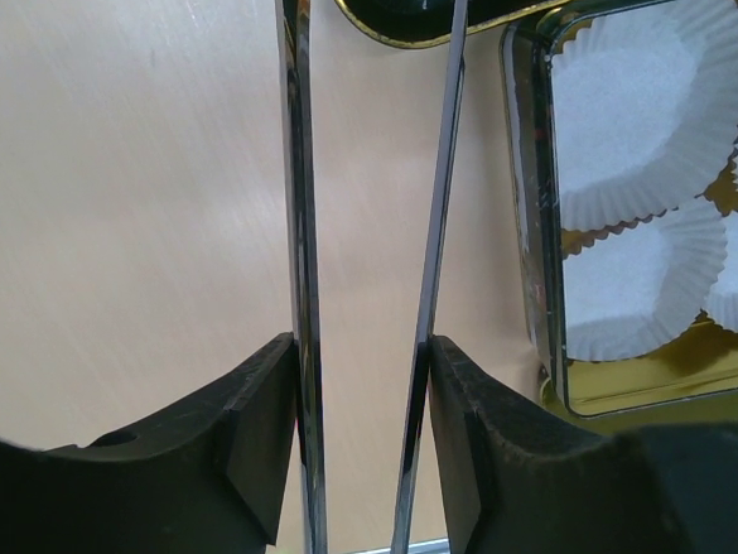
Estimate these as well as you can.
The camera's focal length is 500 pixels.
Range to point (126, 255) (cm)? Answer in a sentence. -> It's roughly 23.9 cm from the lens.
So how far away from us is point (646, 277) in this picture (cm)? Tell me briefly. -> Roughly 23.0 cm.
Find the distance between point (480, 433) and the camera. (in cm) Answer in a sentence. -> Point (480, 433) sits about 7.7 cm away.
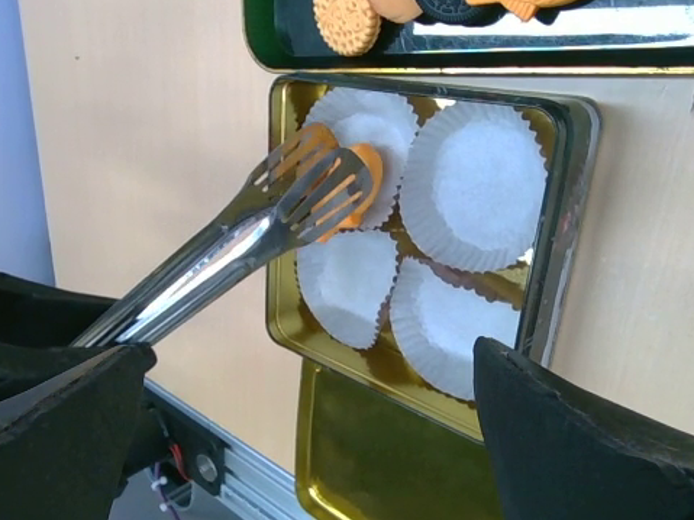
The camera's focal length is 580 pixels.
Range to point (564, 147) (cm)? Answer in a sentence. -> It's roughly 24.1 cm from the lens.
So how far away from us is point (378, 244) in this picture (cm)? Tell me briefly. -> Roughly 34.1 cm.
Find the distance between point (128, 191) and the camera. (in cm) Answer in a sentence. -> Point (128, 191) sits about 55.2 cm away.
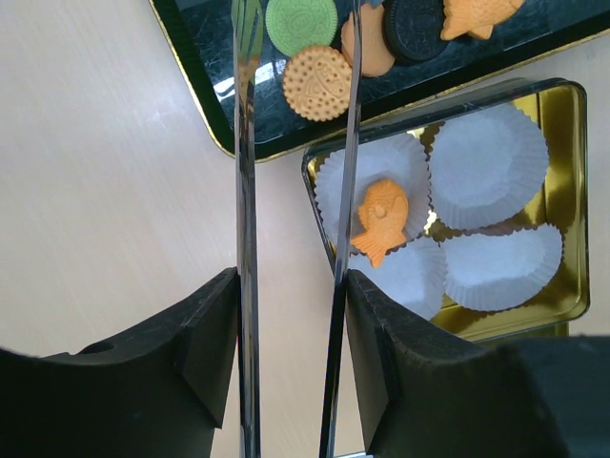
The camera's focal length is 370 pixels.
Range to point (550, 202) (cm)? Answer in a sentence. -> It's roughly 26.0 cm from the lens.
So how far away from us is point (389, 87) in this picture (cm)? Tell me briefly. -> Roughly 25.6 cm.
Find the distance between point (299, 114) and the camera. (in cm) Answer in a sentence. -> Point (299, 114) sits about 26.3 cm away.
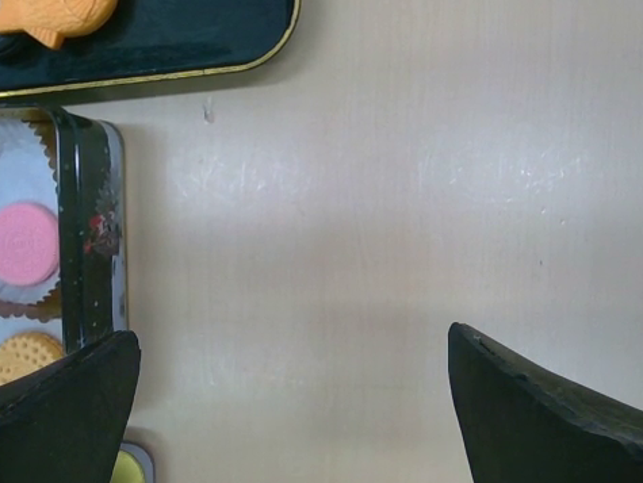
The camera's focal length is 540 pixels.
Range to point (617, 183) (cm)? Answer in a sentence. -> It's roughly 25.4 cm from the lens.
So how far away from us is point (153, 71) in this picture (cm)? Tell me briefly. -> Roughly 27.5 cm.
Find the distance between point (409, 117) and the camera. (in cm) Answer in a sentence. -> Point (409, 117) sits about 26.5 cm away.
